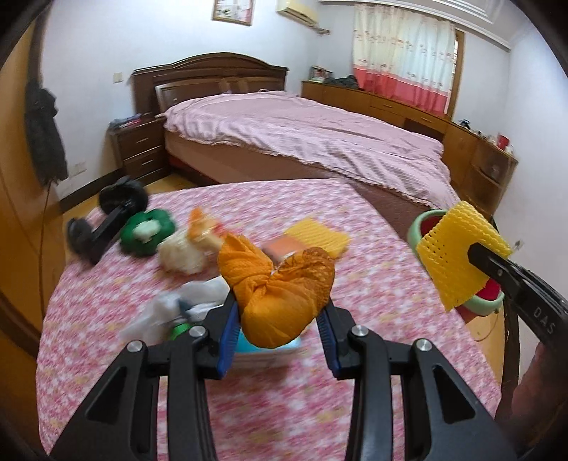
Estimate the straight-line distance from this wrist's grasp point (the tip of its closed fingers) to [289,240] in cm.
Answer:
10.5

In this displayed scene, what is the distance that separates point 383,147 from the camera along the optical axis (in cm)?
97.7

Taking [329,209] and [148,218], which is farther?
[329,209]

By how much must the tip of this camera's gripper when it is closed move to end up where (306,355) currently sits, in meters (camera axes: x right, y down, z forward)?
(0.024, 0.079, 0.052)

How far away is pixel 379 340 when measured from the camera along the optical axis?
68 mm

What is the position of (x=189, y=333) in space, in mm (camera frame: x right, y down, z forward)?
(-35, 38, 72)

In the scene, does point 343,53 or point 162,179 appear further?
point 343,53

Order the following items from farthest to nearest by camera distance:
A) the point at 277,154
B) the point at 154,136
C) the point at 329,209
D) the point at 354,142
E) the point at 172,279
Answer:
1. the point at 154,136
2. the point at 354,142
3. the point at 277,154
4. the point at 329,209
5. the point at 172,279

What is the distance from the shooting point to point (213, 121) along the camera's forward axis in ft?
3.955

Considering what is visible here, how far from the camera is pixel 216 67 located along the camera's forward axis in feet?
5.492

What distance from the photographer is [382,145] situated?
39.84 inches

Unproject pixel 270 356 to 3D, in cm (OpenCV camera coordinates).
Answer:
(-0.9, 9.2, 14.6)

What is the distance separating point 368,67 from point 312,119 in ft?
6.988

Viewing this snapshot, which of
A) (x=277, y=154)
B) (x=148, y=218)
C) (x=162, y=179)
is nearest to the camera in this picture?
(x=148, y=218)

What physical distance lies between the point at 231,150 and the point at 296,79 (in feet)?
8.605

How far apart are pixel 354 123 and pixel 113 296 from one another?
175.2 cm

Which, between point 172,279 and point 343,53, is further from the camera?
point 343,53

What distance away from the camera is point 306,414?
137 millimetres

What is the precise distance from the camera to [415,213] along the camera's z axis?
669 millimetres

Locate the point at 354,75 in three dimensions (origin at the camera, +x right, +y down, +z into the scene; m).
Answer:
(1.099, -2.409, 2.514)

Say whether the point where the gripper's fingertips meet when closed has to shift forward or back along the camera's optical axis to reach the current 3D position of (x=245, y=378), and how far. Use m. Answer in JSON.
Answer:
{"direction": "forward", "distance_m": 0.030}

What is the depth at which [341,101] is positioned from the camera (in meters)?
2.682

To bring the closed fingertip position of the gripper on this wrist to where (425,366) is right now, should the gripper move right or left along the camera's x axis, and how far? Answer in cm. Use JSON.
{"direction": "right", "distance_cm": 4.8}

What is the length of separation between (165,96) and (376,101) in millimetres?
2585

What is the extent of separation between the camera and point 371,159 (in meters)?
0.779

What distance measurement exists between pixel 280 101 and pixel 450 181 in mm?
2277

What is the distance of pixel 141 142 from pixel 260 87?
1.608 m
